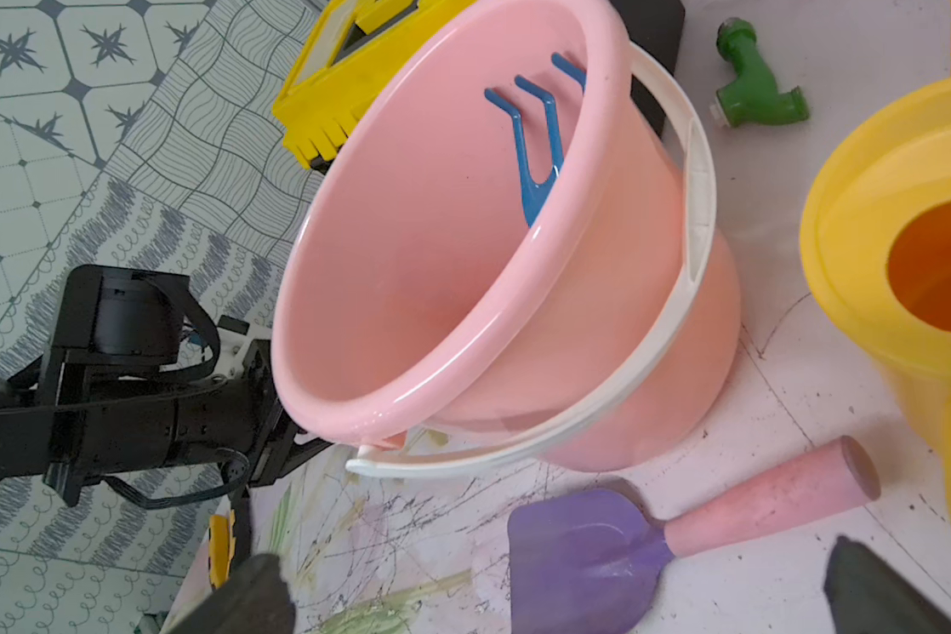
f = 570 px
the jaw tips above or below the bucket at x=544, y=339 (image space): below
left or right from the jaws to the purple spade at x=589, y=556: right
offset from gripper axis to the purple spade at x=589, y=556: 0.8in to the right / 7.6in down
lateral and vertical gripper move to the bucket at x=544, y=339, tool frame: 0.1in to the left / 1.2in down
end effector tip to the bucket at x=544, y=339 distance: 4.5in
